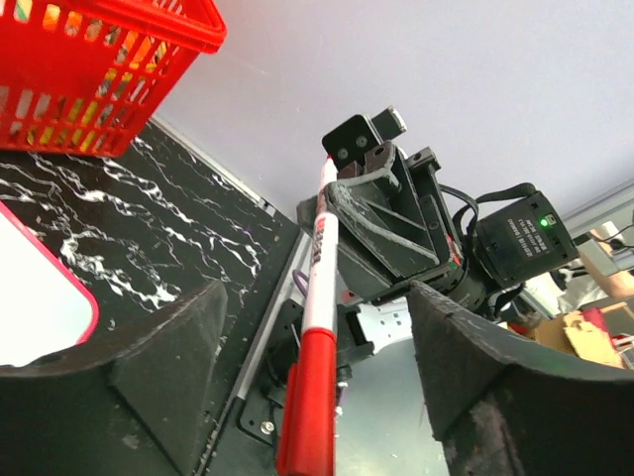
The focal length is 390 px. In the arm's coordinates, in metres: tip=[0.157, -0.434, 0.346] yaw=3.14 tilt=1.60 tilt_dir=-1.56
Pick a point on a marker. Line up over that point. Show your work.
Marker: at (307, 445)
Spot straight below the gripper: (313, 291)
Offset right in the picture: about -0.016 m
Offset up in the picture: about -0.060 m
Picture right, in the arm's axes = (cos(yaw), sin(yaw)) = (cos(3.14), sin(3.14)) = (-1.000, 0.002)
Picture up, in the arm's axes = (-sin(yaw), cos(yaw)) = (-0.002, -1.000)
Move = offset right * picture right + offset up * picture up = -0.016 * (-1.000, 0.002) + (-0.060) * (-0.002, -1.000) = (0.016, 0.060) m
Target = tip + move = (0.157, -0.434) + (0.016, 0.060) = (0.173, -0.374) m
Distance to move = sqrt(0.016^2 + 0.060^2) = 0.062 m
Lined up before moving (within 0.02 m)? 0.062 >= 0.02, so no
